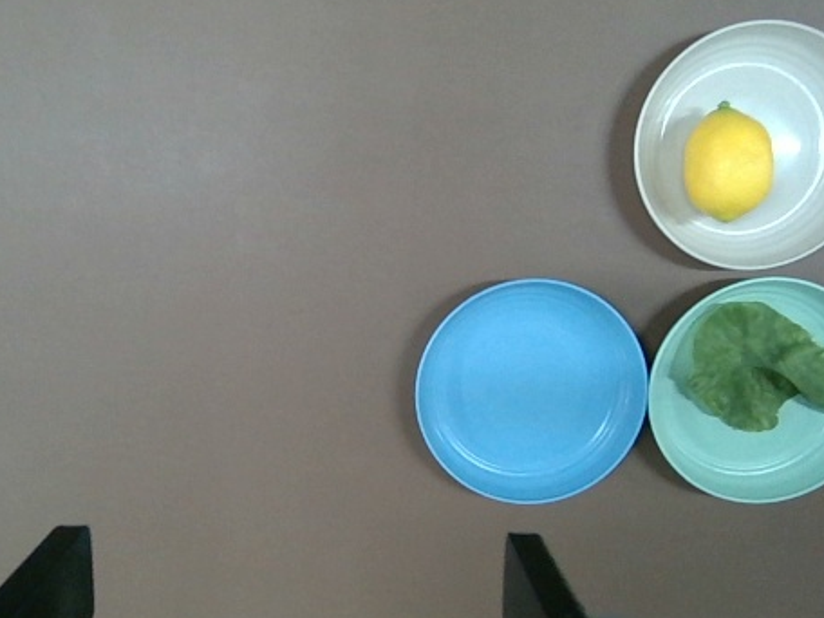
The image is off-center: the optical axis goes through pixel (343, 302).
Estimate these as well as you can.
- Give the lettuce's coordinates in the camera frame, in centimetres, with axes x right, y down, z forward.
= [35.7, 5.2, 59.9]
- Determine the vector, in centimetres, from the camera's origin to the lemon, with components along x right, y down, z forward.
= [29.1, -10.5, 52.6]
